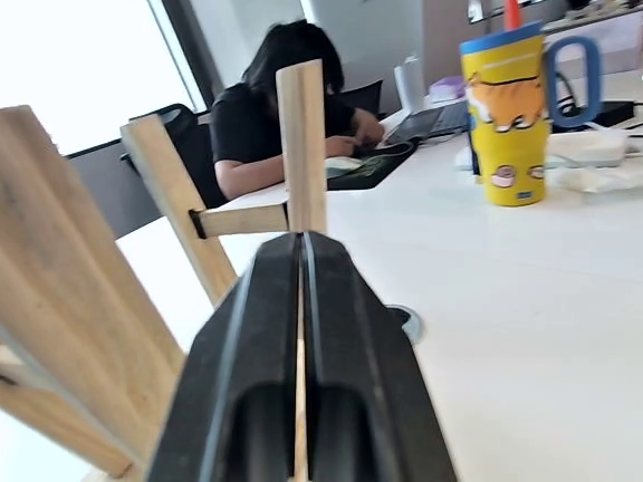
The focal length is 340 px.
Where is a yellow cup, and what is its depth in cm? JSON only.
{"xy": [510, 80], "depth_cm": 37.0}
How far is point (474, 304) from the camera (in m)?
0.299
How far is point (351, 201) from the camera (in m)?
0.623
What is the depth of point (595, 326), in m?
0.244
